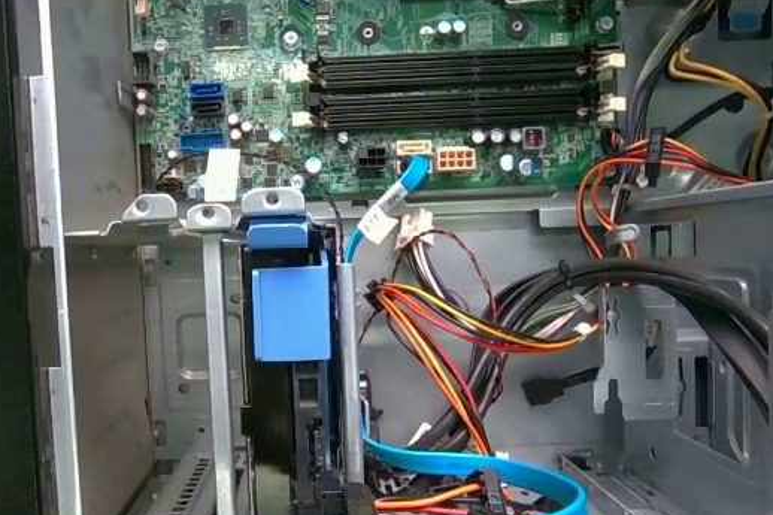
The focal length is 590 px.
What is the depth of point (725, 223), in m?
0.22
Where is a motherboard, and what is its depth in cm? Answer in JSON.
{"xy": [338, 47], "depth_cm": 29.8}
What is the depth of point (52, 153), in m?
0.15
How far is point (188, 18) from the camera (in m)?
0.30
